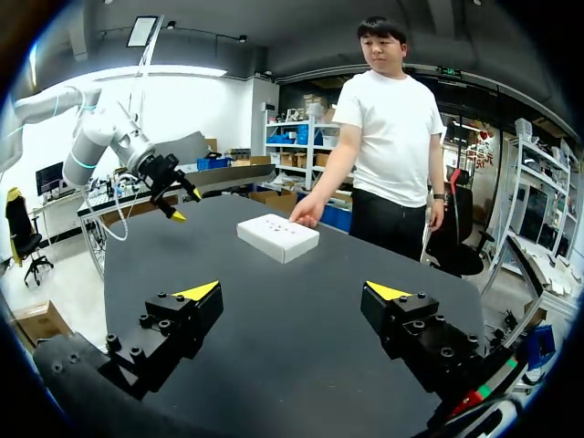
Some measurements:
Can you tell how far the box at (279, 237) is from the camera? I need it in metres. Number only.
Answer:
0.492
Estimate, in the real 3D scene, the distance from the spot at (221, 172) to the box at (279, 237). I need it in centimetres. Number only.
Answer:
181.5
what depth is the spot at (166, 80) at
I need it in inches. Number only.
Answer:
81.8
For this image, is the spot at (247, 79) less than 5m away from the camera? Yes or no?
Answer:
yes
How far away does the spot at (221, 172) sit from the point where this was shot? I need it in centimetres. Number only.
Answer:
202.4
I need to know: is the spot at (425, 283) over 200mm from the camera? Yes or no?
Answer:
yes
